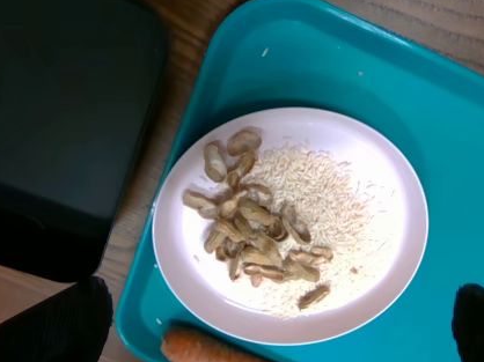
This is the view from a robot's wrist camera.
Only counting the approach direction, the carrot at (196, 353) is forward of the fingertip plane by 13 centimetres.
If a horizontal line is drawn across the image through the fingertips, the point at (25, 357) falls below it.
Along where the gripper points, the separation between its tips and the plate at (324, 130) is 16 centimetres.
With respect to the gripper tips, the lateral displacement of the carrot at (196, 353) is 7 centimetres to the left.
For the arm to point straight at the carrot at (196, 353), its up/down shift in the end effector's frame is 19 centimetres down.
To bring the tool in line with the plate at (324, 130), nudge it right.
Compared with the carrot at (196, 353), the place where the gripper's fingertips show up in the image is higher.
